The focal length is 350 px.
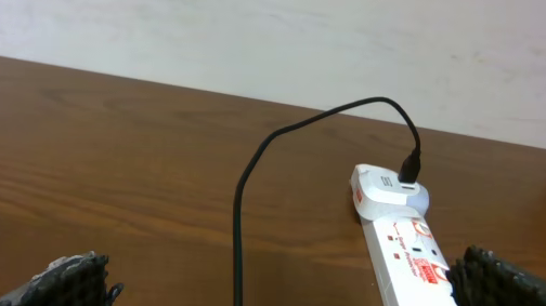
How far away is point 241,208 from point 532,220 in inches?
14.67

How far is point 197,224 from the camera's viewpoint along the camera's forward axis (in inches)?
13.07

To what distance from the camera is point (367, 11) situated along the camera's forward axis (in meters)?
0.544

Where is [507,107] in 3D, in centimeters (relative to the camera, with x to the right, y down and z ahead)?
(41.4, -8.0, 61.6)

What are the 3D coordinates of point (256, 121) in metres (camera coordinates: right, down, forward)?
(-0.025, -0.048, 0.538)

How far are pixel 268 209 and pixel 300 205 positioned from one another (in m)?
0.037

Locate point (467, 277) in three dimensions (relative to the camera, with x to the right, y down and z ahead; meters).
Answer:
(0.052, 0.033, 0.093)

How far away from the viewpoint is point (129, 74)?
609 mm

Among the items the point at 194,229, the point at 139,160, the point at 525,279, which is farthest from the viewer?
the point at 139,160

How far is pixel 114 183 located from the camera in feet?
1.204

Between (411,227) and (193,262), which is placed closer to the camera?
(193,262)

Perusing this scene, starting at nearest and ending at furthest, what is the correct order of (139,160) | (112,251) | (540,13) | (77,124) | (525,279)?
(525,279) → (112,251) → (139,160) → (77,124) → (540,13)

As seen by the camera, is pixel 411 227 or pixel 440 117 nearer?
pixel 411 227

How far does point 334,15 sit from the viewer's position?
54.8cm

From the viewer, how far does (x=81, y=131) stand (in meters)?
0.444

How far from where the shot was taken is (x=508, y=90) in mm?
600

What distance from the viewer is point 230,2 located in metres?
0.544

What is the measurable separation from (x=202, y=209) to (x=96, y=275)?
263 mm

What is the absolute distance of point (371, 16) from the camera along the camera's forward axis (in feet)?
1.796

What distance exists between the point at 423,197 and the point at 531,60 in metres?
0.404

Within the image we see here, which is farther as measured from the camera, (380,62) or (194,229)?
(380,62)

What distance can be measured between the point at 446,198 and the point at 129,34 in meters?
0.540

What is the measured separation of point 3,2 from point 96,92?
0.692 feet
